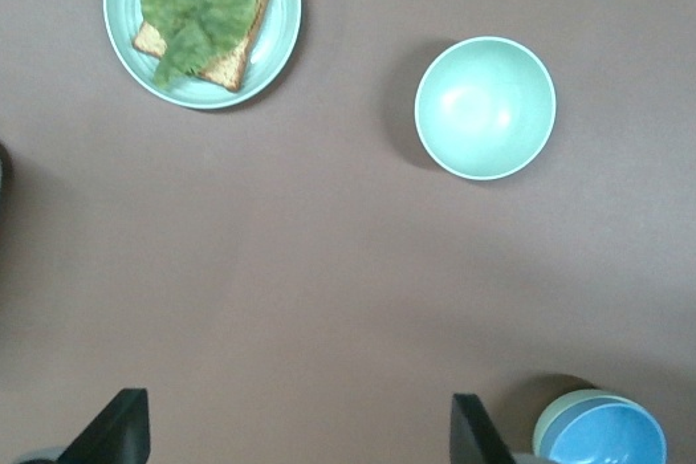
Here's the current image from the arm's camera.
Question: In this image, is the bowl @ x=485, y=94 narrower than 200 mm?
Answer: yes

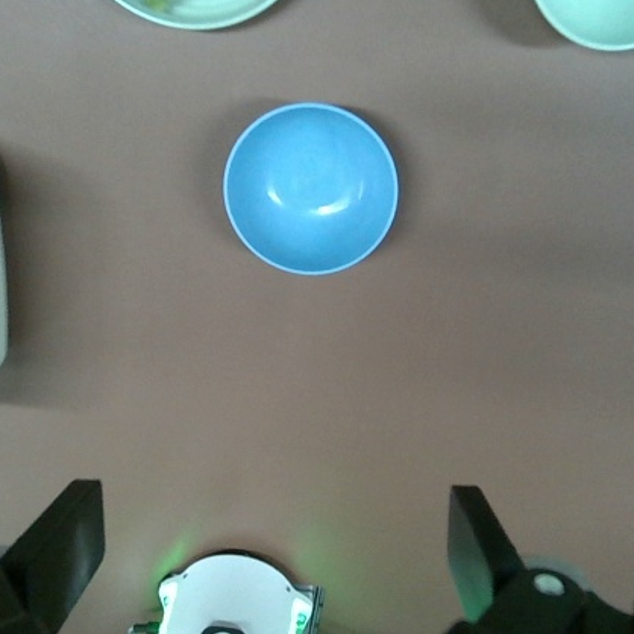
Question: In this image, is the blue bowl @ x=311, y=175 narrower than 200 mm?
Answer: yes

